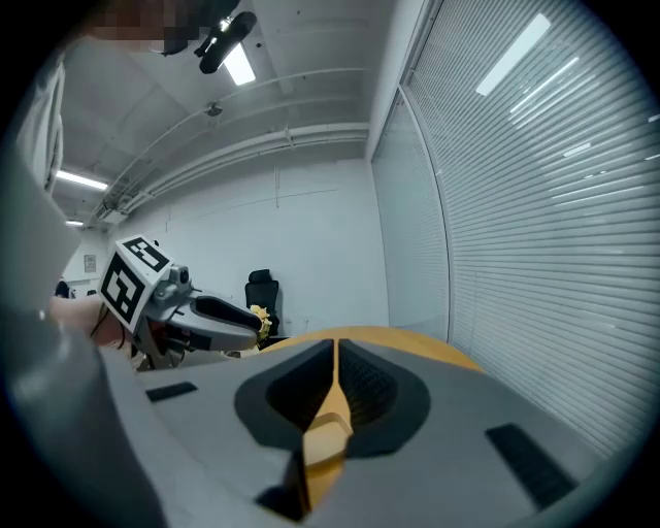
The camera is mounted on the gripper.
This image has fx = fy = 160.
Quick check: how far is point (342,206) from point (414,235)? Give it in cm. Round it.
The 3D distance between point (342,206) and point (414,235) comes to 124 cm.

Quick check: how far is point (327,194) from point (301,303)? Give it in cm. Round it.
The 3D distance between point (327,194) and point (301,303) comes to 159 cm.

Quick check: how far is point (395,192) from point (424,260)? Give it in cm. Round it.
The 3D distance between point (395,192) and point (424,260) comes to 72 cm.

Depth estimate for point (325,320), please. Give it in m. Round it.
The distance from the camera to point (325,320) is 2.11 m.

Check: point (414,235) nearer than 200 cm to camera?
yes

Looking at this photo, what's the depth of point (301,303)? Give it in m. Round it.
The camera is separated from point (301,303) by 2.13 m.

